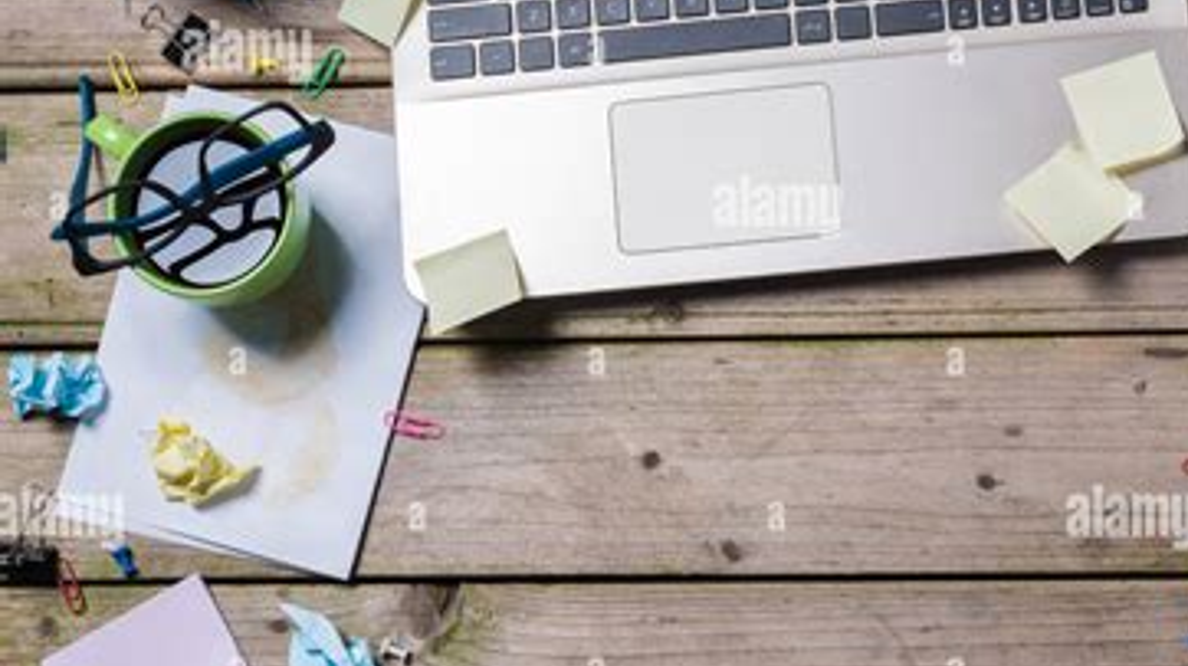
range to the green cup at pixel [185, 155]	1182 millimeters
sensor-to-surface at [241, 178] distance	1171 millimeters
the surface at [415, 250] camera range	1193 millimeters
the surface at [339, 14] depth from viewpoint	1216 millimeters
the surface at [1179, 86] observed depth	1183 millimeters
